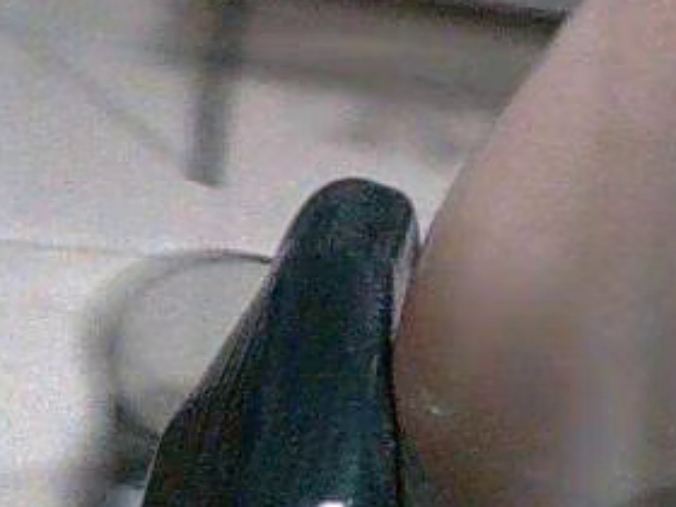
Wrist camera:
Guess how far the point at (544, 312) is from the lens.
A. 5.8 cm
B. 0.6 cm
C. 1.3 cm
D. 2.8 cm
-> A.
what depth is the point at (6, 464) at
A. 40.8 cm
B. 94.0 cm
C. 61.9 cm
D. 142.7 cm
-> B.
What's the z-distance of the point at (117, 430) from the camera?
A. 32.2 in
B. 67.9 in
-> A.
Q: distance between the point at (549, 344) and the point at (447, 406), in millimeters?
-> 8 mm
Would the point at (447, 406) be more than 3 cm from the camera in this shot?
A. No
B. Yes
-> B.
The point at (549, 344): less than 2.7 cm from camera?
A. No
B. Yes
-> A.
